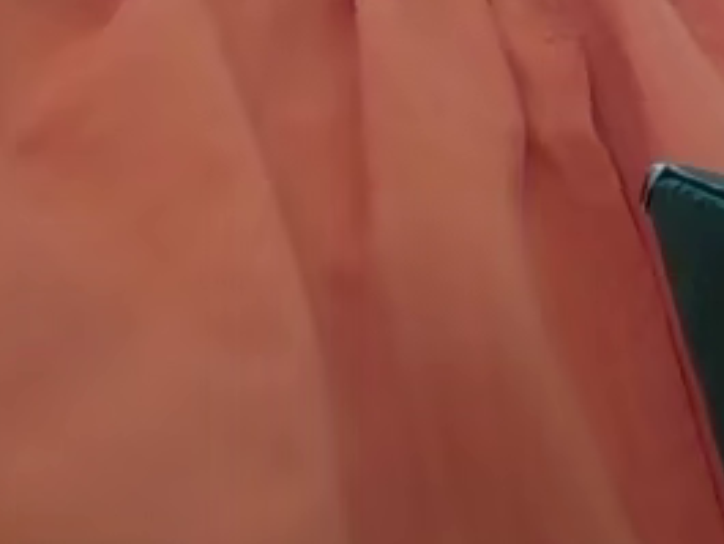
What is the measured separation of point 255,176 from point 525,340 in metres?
0.043

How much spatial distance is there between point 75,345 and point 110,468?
18 millimetres

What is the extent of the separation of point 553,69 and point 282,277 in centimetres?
6.6

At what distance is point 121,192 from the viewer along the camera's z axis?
0.152 meters

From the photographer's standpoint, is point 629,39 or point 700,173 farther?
point 629,39

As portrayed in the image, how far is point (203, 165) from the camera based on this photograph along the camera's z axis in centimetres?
15.4

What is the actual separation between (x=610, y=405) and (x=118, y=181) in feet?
0.244

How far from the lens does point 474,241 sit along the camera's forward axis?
15.8cm

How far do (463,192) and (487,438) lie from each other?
0.038 m

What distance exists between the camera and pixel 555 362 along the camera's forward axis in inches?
5.89

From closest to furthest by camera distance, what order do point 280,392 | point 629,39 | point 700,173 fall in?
point 700,173 → point 280,392 → point 629,39

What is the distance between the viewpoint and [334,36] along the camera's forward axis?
0.602 ft

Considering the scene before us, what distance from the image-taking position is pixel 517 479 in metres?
0.142

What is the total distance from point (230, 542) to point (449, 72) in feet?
0.291

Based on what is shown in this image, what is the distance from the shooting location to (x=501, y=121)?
6.87 inches

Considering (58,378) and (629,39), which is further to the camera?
(629,39)

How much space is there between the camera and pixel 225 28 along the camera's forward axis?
0.172 meters

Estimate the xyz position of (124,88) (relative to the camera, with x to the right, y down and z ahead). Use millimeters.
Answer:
(-37, -28, 161)

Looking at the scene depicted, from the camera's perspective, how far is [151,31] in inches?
6.59

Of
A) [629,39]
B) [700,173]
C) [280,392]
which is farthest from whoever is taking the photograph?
[629,39]

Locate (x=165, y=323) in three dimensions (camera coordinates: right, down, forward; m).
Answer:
(-0.026, 0.007, 0.140)

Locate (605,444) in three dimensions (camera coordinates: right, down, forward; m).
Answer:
(0.031, 0.022, 0.150)

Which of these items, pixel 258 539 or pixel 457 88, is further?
pixel 457 88
